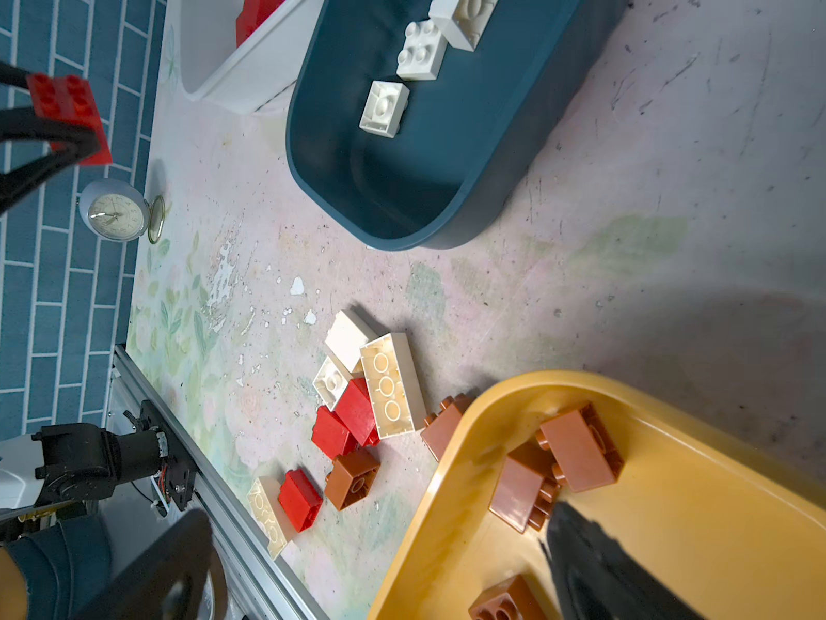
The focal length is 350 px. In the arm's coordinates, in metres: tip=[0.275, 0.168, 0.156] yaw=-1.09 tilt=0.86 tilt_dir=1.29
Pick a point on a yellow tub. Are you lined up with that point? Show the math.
Yellow tub: at (741, 535)
Where the gripper would land if it went straight down: (522, 435)
Offset right in the image ≈ 0.085 m
Offset up in the image ≈ -0.029 m
Image right, in the arm's axes = (cos(yaw), sin(yaw)) = (cos(-1.09), sin(-1.09)) = (0.462, -0.887)
Image up, in the arm's axes = (-sin(yaw), cos(yaw)) = (0.887, 0.462)
Move = offset right × image right + offset up × image up = 0.085 × (0.462, -0.887) + (-0.029) × (0.887, 0.462) = (0.014, -0.089) m
New position = tip + move = (0.275, 0.168) + (0.014, -0.089) = (0.289, 0.079) m
Length of the move = √(0.014² + (-0.089)²) = 0.090 m
Lined up (within 0.02 m)? 0.090 ≥ 0.02, so no
